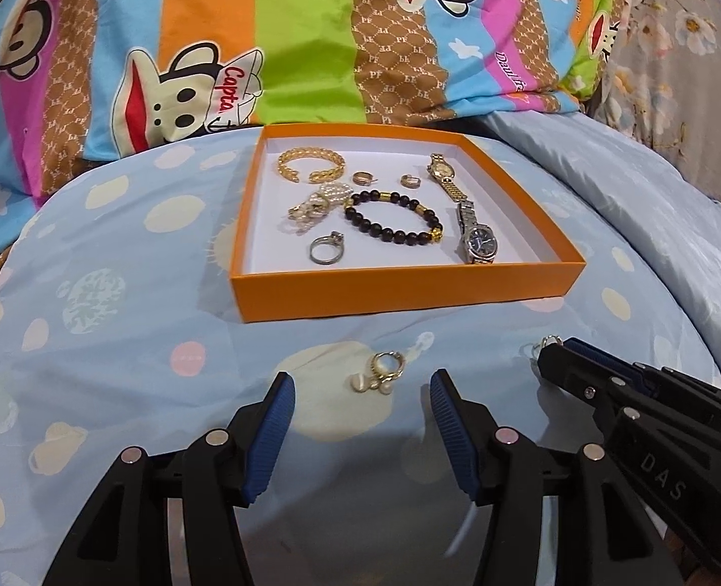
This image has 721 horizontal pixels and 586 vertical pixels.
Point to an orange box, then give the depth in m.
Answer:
[401,291], 0.145 m

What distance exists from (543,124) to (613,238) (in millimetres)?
270

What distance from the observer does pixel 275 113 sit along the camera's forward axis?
0.347 m

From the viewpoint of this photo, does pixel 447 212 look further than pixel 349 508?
Yes

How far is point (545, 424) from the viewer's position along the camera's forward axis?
121 mm

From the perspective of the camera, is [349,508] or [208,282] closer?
[349,508]

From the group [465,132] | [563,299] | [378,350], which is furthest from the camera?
[465,132]

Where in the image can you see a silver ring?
(326, 249)

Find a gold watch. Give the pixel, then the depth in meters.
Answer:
(444,175), 0.257 meters

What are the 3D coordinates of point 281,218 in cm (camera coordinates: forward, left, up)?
(20.1, 5.3, 5.0)

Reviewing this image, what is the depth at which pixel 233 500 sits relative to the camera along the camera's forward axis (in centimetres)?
6.1

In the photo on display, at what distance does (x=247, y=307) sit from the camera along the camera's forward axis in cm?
13.6

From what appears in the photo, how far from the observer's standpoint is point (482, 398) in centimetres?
13.0

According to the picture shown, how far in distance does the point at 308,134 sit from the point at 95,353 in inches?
9.97

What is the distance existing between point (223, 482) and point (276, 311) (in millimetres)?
89

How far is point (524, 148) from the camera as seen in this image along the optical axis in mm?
371

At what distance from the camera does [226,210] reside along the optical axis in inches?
8.04

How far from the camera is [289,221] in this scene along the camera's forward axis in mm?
200

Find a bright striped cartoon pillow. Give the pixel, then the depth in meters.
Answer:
[260, 53], 0.303 meters

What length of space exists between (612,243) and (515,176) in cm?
13.6

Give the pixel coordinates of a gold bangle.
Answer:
(311, 165)

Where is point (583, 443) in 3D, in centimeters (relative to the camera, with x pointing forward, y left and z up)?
(11.3, -11.3, -7.6)

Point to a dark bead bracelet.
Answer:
(392, 217)
